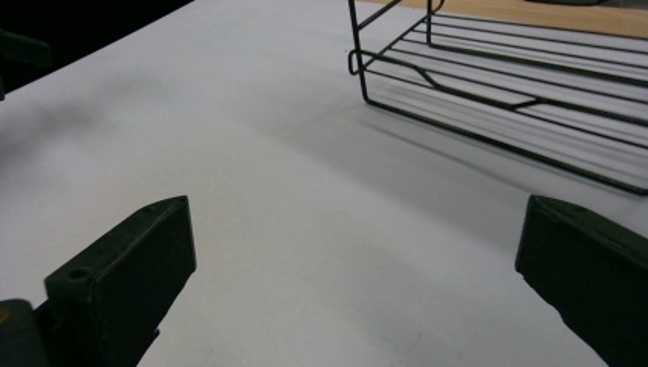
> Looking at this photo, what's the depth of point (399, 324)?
Approx. 6.5 inches.
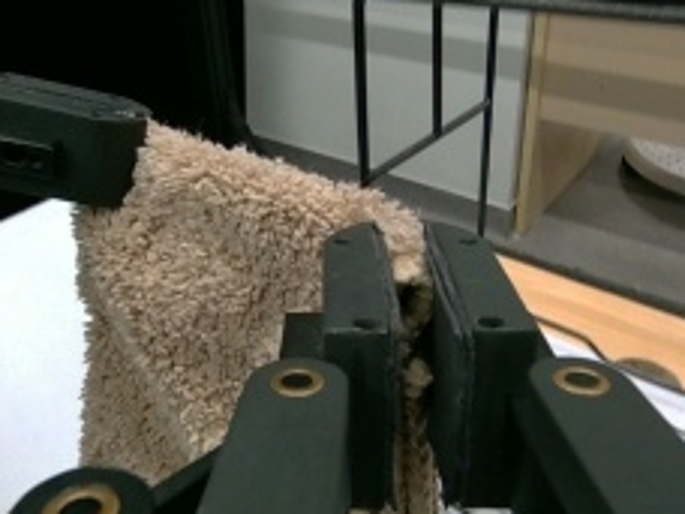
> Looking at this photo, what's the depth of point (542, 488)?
Approx. 2.8 inches.
